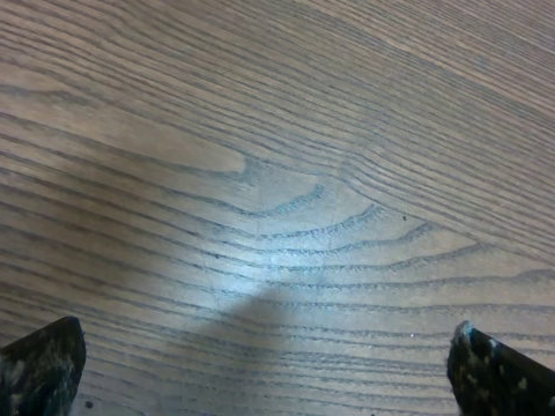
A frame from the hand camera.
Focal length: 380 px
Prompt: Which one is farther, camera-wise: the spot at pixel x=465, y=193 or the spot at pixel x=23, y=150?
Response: spot at pixel x=465, y=193

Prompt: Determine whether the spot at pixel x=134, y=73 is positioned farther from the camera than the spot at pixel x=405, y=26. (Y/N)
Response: N.

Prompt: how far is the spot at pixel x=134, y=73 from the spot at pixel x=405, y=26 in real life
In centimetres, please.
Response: 15.0

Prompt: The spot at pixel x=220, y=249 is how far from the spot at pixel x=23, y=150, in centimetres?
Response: 9.1

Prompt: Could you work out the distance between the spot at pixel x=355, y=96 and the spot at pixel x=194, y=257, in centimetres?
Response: 11.6

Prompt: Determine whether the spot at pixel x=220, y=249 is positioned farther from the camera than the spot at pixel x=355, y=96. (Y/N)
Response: N.

